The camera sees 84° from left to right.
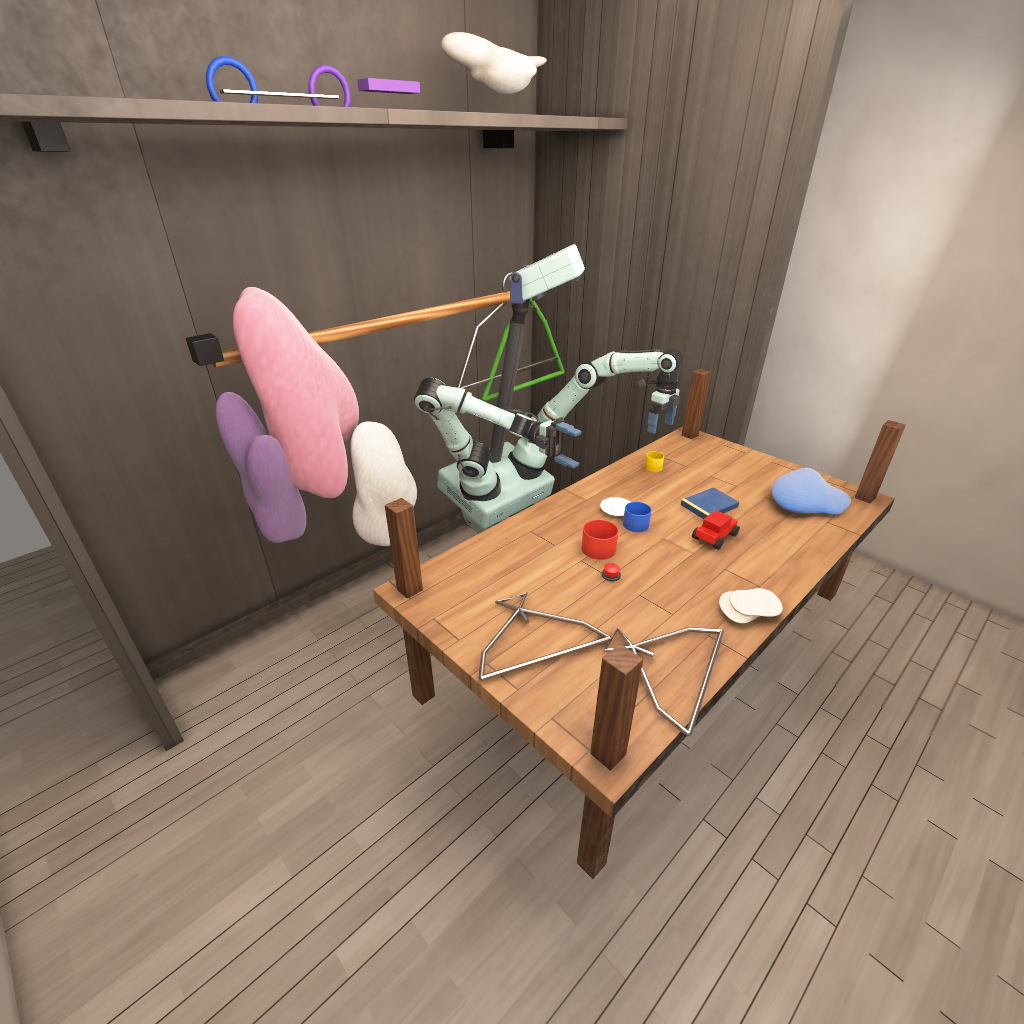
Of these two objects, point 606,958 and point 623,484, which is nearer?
point 606,958

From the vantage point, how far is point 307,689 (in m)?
2.168

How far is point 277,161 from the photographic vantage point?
1.825 m

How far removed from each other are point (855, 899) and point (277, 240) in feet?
8.785

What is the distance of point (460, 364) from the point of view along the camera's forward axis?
2.687 m

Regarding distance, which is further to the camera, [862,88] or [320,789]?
[862,88]

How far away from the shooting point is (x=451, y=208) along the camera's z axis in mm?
2325

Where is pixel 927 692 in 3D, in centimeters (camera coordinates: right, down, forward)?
(158.6, 68.9, 215.4)

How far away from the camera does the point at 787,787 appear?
183.7 cm

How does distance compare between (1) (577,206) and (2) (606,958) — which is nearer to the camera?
(2) (606,958)

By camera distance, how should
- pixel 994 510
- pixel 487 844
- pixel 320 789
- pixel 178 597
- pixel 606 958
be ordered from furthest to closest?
pixel 994 510 > pixel 178 597 > pixel 320 789 > pixel 487 844 > pixel 606 958

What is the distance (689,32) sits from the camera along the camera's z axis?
74.07 inches

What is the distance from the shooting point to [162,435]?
1.911 m

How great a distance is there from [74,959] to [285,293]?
2030mm

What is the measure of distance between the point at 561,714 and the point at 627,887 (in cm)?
80.2

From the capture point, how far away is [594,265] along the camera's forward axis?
2.498 m

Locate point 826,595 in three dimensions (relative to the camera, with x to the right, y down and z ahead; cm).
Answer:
(115.8, 30.7, 207.7)

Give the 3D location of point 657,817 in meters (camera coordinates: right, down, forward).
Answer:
(0.453, 0.950, 1.755)

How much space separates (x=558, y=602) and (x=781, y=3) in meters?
1.885

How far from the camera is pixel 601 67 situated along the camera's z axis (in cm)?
214.1

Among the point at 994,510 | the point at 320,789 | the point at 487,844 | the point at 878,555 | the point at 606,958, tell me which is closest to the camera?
the point at 606,958

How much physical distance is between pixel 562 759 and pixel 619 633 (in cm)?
35.1

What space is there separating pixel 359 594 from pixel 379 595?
1.220 m
